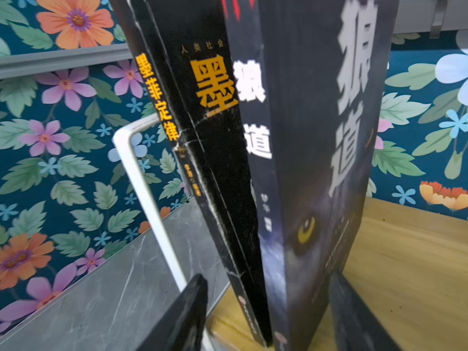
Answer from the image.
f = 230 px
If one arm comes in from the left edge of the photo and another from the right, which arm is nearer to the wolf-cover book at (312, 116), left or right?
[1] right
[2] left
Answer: 1
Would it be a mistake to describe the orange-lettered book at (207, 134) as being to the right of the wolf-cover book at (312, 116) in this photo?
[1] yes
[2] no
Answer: 1
